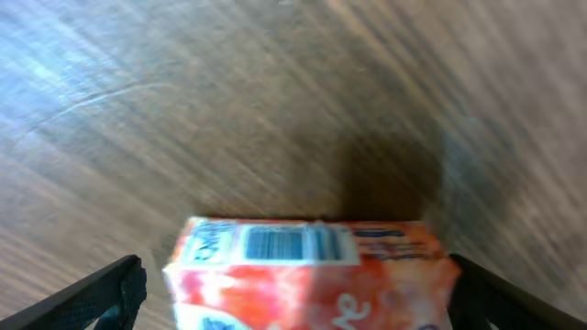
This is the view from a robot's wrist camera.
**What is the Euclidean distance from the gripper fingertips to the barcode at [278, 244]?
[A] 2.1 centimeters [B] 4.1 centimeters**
A

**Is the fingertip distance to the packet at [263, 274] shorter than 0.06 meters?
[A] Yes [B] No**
A

